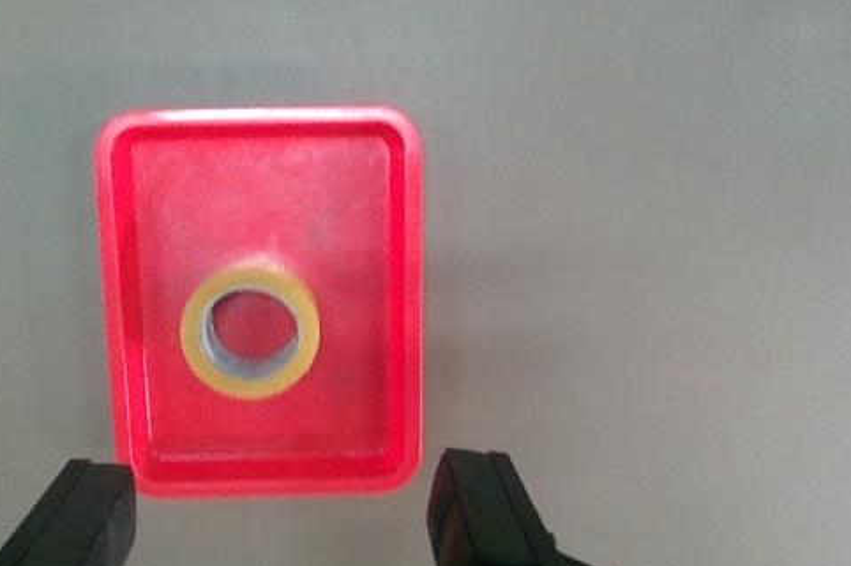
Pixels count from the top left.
When grasped by the same hand, would the tape at column 242, row 378 stick out further from the fingers than the red tray at column 262, row 228?
A. yes B. no
=> B
If a report wrongly lists one of the red tray at column 262, row 228 or the tape at column 242, row 378 as the smaller, which one does it list?
A. the red tray B. the tape
=> A
